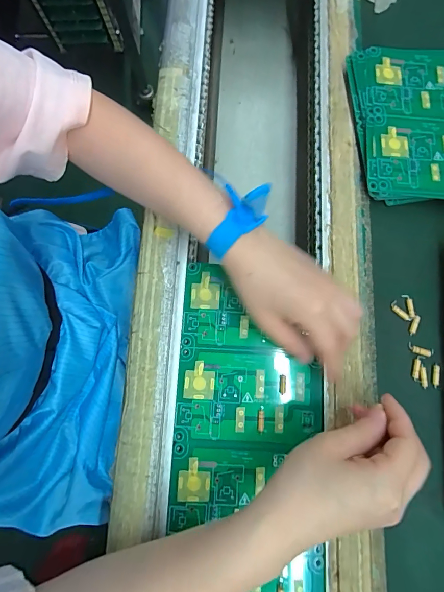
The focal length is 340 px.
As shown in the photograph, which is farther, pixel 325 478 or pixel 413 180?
pixel 413 180

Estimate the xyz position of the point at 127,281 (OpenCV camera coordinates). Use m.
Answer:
(-0.131, -0.028, 0.486)

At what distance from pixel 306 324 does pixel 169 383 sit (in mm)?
146

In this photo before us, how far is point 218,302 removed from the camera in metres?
0.345

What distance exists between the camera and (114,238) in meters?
0.488

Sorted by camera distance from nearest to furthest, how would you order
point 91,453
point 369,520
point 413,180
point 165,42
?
point 369,520 < point 413,180 < point 165,42 < point 91,453

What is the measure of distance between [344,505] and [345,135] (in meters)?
0.334

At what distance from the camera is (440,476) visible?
32.5 centimetres

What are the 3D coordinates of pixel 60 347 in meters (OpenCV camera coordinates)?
(-0.190, 0.054, 0.421)

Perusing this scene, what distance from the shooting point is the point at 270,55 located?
0.499 meters

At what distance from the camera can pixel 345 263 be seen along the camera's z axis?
0.336 meters

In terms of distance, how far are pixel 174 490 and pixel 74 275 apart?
0.283m

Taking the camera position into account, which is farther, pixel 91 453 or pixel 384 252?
pixel 91 453

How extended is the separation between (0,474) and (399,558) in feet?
1.359

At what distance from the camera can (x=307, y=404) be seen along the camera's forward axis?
33.2cm

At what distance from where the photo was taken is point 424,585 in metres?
0.302

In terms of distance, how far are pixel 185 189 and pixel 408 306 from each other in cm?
24.0

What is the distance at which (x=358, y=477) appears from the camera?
0.230m

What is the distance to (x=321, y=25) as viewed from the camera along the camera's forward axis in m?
0.381

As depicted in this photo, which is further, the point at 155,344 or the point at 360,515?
the point at 155,344

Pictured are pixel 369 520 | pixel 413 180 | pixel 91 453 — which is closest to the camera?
pixel 369 520

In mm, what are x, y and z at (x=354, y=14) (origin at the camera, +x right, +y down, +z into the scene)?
(161, -344, 370)

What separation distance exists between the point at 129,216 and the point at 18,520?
15.66 inches
